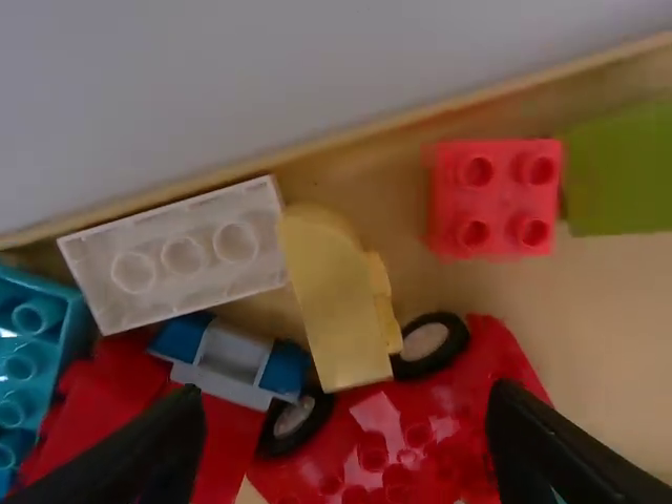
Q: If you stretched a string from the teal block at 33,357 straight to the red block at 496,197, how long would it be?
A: ~14.2 centimeters.
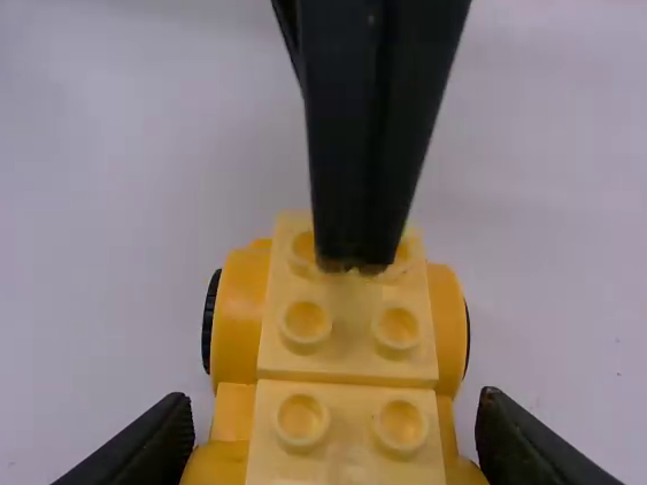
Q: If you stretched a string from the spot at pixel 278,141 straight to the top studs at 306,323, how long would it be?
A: ~11.5 centimeters.
